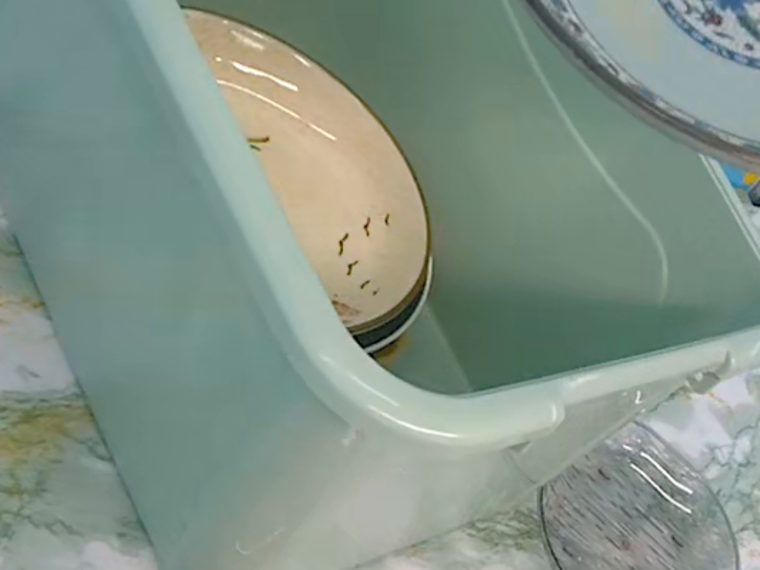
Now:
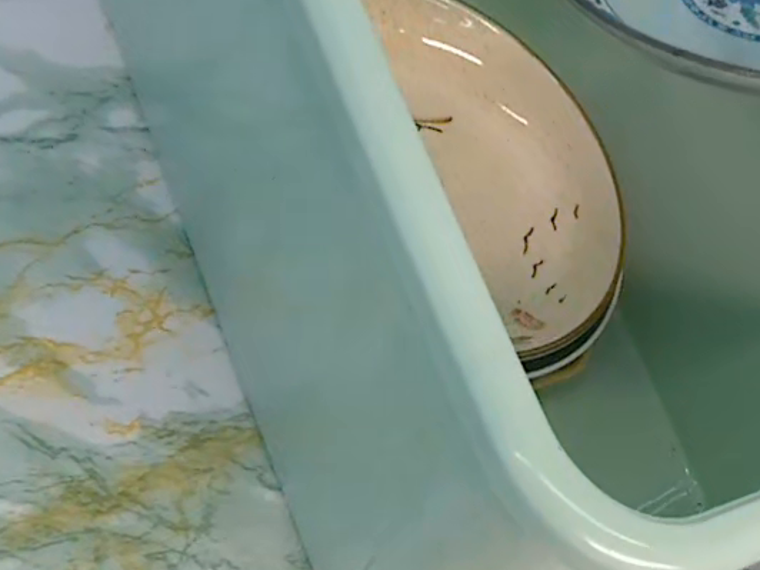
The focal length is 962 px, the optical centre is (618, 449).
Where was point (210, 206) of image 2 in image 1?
[38, 211]
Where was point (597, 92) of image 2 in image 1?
[403, 122]
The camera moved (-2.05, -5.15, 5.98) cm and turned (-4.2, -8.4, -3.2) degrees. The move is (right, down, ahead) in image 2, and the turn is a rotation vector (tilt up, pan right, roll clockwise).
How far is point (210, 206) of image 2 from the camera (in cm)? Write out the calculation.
Same point in image 1: (38, 211)
Lens distortion: small, but non-square pixels can throw off triangulation
Depth ≈ 35.3 cm
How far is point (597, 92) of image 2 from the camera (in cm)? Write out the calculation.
Same point in image 1: (403, 122)
Lens distortion: small, but non-square pixels can throw off triangulation
Depth ≈ 49.0 cm
